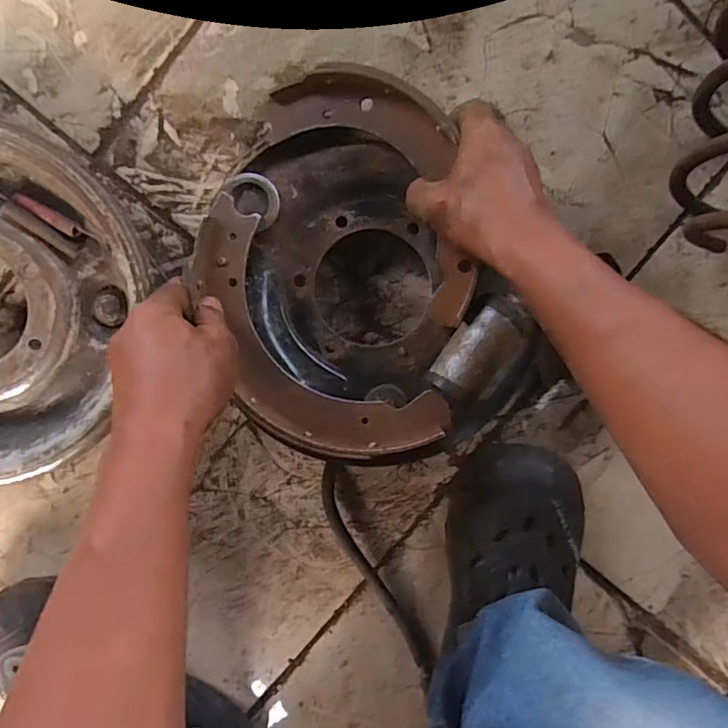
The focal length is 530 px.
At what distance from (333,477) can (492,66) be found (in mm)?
368

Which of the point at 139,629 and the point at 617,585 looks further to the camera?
the point at 617,585

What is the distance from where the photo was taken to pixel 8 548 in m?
0.473

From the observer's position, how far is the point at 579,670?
0.248 meters

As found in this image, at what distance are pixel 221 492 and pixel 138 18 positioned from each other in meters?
0.390

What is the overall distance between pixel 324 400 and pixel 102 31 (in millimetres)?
331

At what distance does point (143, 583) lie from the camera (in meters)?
0.248

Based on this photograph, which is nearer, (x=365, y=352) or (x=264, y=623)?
(x=365, y=352)

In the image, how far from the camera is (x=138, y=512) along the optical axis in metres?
0.261

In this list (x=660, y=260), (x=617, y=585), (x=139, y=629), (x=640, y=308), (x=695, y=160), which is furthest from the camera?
(x=617, y=585)

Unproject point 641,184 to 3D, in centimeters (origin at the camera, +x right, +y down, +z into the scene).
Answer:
(23.7, -15.3, 45.3)

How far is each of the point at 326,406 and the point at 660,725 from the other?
25.4 centimetres

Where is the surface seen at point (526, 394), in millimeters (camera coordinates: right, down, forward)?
(147, 28, 477)

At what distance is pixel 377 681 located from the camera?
517 mm

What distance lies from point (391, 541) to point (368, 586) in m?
0.048

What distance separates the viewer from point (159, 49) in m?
0.411

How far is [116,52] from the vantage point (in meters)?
0.409

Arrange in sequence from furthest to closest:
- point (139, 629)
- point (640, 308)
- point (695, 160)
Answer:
1. point (695, 160)
2. point (640, 308)
3. point (139, 629)

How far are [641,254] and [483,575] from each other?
1.012ft

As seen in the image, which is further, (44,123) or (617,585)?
(617,585)

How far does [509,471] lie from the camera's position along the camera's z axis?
44.3 centimetres

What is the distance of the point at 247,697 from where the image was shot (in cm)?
50.7

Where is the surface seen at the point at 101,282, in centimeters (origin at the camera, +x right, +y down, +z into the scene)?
(-20.8, -6.4, 41.9)
